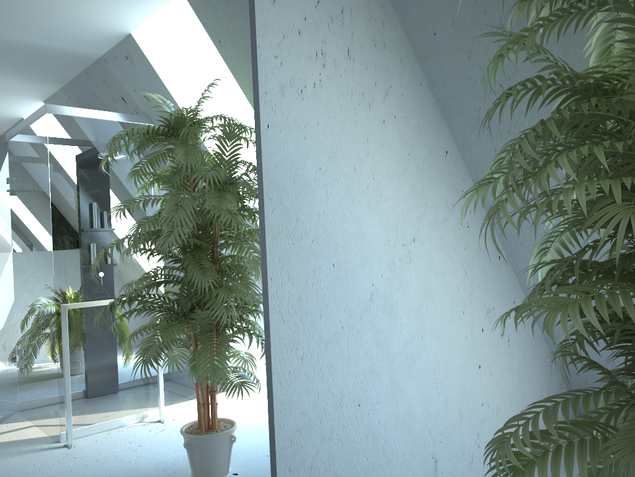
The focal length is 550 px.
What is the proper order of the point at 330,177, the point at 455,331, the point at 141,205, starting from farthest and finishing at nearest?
1. the point at 455,331
2. the point at 330,177
3. the point at 141,205

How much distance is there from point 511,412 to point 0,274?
7.63ft

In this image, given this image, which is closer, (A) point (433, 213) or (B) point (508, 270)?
(A) point (433, 213)

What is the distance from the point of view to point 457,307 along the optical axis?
95.3 inches

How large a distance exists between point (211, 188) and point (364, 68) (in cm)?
83

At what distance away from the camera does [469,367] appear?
2.46 meters

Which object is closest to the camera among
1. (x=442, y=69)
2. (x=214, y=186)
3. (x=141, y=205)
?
(x=141, y=205)

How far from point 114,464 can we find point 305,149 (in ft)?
3.62

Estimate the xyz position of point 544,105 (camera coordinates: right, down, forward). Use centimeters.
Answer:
(87, -51, 209)

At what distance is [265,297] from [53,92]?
0.83m

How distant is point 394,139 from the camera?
2.18 metres

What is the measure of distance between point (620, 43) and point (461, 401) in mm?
1525

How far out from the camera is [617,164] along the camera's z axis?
1.16 m

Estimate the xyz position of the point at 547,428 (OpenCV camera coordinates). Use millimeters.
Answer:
(452, 372, 1079)

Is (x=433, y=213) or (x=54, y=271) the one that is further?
(x=433, y=213)

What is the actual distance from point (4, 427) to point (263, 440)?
750mm

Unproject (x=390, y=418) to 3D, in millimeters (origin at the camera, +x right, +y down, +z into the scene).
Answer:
(281, 686, 2102)

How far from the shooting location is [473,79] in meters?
2.20

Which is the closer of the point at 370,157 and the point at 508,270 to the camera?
the point at 370,157

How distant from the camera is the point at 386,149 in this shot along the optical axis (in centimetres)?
215

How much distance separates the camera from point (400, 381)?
215 cm

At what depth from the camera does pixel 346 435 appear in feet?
6.38

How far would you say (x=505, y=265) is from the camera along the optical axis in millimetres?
2696
